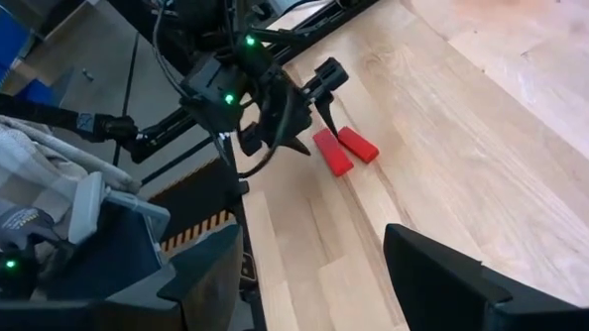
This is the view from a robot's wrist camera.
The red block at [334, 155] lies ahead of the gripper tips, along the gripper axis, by 0.381 meters.
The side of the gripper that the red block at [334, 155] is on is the right.
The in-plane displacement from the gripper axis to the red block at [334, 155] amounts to 0.066 meters right and 0.081 meters down.
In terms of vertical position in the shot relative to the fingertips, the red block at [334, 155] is further up.
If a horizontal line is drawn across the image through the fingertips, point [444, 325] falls below it.
